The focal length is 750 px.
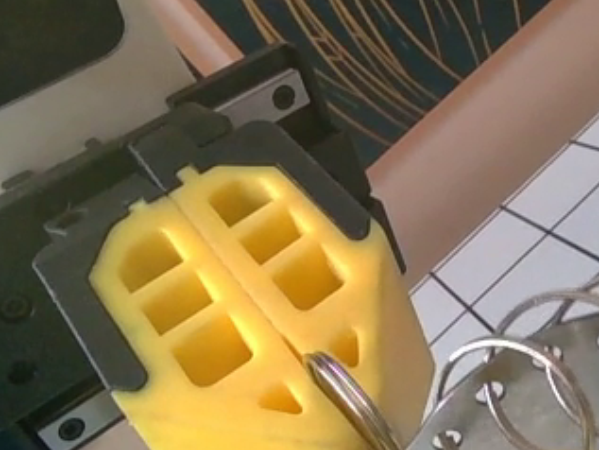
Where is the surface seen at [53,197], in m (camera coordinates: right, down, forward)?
(-0.048, -0.005, 0.154)

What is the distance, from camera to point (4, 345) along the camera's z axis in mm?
159

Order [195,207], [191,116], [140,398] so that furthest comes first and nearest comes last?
[191,116], [195,207], [140,398]

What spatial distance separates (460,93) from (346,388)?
71.3cm

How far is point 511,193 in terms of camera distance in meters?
0.77

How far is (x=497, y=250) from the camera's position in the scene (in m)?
0.69

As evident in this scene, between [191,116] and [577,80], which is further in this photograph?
[577,80]

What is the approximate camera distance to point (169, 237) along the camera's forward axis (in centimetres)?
13.5

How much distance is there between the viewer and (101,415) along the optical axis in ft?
0.59

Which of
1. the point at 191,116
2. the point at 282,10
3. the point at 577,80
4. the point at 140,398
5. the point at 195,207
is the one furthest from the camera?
the point at 577,80

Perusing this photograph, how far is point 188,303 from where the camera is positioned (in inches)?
5.05

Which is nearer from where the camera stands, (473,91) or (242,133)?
(242,133)

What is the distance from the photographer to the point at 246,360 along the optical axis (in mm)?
122

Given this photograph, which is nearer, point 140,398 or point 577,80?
point 140,398

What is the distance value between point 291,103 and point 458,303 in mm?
527

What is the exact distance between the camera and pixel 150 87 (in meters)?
0.17

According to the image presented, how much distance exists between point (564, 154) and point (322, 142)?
617 mm

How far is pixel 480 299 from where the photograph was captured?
657 millimetres

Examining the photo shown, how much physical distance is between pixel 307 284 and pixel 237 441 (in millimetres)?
29

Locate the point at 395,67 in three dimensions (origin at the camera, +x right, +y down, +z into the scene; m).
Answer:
(0.101, -0.164, 0.767)

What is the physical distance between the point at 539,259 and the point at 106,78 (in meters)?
0.53

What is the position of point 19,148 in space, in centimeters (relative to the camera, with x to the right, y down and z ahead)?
(-5.8, -1.6, 16.5)

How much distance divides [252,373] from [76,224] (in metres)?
0.05
